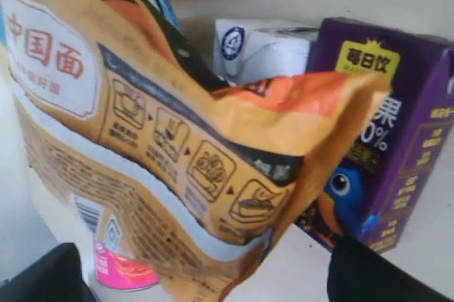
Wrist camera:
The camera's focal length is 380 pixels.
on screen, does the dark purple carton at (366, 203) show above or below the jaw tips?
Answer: The dark purple carton at (366, 203) appears above the jaw tips in the photo.
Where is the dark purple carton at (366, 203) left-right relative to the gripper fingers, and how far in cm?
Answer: Close to 6.0 cm to the right.
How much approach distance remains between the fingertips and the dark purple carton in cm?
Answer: Looks like 2.5 cm.
